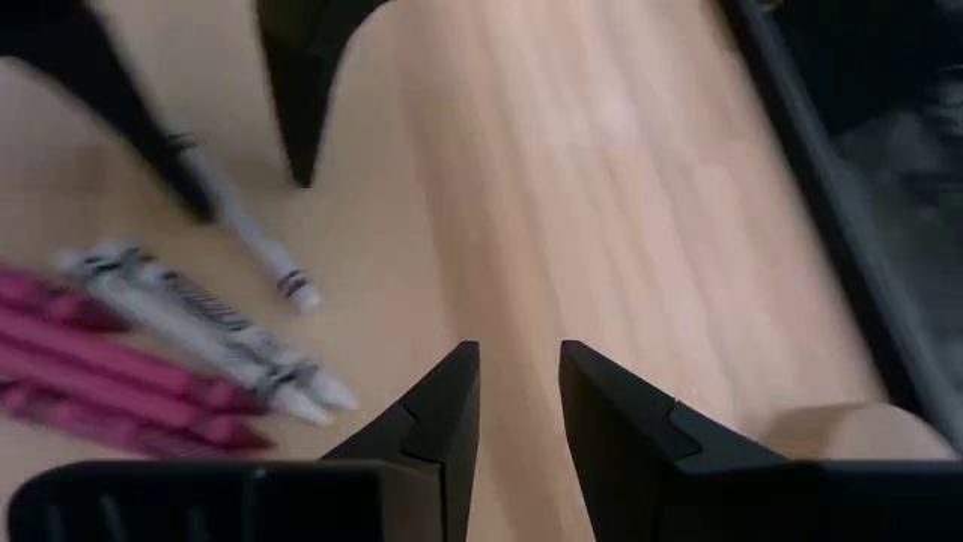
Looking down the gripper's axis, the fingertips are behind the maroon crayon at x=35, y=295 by one inch.
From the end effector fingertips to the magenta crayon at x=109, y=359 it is five inches.
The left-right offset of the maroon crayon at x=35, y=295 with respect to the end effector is five inches to the left.
